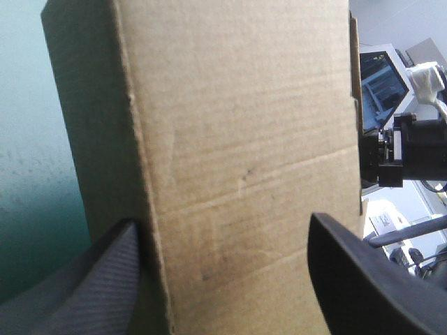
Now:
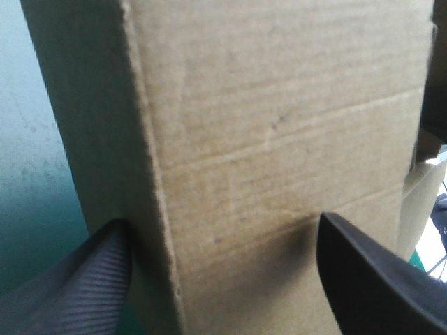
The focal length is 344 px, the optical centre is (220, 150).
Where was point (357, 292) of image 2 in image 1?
on the gripper
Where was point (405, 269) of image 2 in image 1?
on the gripper
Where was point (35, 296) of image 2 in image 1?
on the gripper
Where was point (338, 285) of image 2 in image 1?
on the gripper
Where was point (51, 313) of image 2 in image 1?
on the gripper
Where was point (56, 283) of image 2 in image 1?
on the gripper
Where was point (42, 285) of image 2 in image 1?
on the gripper
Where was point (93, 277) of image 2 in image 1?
on the gripper
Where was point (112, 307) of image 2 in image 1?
on the gripper
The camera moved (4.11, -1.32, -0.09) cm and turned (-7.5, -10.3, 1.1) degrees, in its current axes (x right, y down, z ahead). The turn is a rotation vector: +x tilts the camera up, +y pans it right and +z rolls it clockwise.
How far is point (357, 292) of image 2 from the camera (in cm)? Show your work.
Same point in image 1: it moves with the camera, so can't triangulate
Depth ≈ 9.0 cm
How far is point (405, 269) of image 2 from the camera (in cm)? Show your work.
Same point in image 1: it moves with the camera, so can't triangulate
Depth ≈ 8.1 cm
